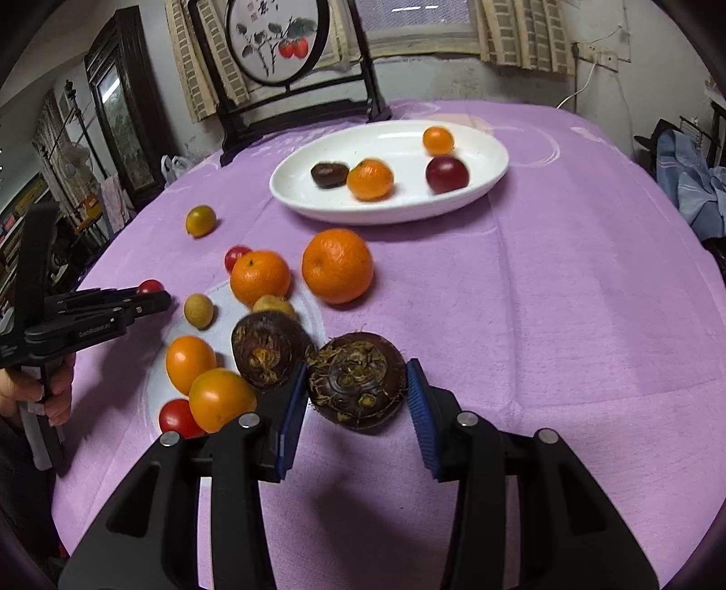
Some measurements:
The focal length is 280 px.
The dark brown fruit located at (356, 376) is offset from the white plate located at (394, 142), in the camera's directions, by 49 millimetres left, 243 millimetres down and 232 millimetres back.
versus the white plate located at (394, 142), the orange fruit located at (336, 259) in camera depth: closer
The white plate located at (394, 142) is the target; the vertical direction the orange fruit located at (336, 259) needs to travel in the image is up.
